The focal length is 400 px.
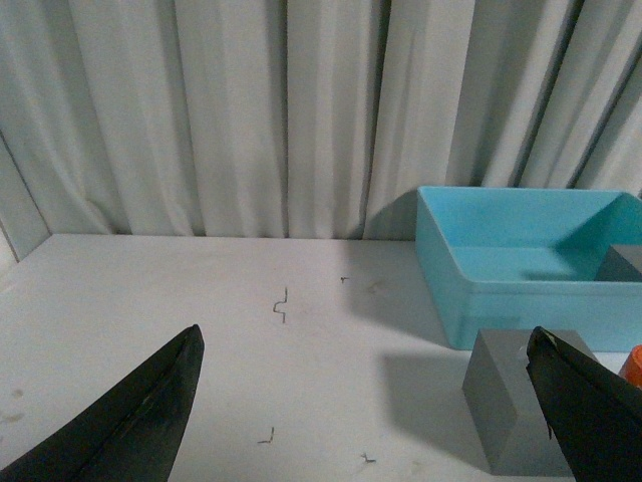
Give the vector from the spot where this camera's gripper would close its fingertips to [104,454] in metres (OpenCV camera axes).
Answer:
(-0.043, 0.011, -0.039)

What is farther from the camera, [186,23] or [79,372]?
[186,23]

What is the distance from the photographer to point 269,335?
0.473m

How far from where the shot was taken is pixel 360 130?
1.797 feet

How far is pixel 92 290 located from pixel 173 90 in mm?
289

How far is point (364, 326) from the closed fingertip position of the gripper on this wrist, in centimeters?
39.5

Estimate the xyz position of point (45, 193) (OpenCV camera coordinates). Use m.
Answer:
(-0.425, -0.083, 0.613)

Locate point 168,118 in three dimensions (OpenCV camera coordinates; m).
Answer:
(-0.209, -0.175, 0.545)

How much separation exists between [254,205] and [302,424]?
351 mm

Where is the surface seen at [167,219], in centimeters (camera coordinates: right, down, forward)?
(-24.5, -4.4, 63.7)

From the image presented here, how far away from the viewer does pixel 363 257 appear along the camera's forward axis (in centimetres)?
61.2

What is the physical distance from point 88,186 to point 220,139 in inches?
9.28

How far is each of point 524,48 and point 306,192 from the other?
338 millimetres

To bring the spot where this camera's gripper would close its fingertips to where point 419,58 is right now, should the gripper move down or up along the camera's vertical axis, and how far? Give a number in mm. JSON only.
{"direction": "up", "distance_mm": 250}

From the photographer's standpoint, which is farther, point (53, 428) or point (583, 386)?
point (53, 428)

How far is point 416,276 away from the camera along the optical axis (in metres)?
0.572

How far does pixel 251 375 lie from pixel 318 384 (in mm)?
72

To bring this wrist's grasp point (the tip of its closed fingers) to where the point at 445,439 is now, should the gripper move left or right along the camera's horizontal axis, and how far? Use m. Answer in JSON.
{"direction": "right", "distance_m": 0.104}

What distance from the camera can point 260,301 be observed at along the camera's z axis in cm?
52.4

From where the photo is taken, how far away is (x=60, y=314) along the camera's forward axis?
0.498 metres

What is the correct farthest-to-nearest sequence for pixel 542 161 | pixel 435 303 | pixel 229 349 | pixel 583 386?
pixel 542 161
pixel 435 303
pixel 229 349
pixel 583 386

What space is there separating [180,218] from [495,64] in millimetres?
503

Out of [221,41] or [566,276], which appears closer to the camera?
[221,41]

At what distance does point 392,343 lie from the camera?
18.21 inches

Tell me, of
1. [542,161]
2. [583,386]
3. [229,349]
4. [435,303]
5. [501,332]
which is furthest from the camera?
[542,161]

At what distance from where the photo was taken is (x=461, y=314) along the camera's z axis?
1.380 ft

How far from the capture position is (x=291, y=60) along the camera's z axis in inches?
19.42
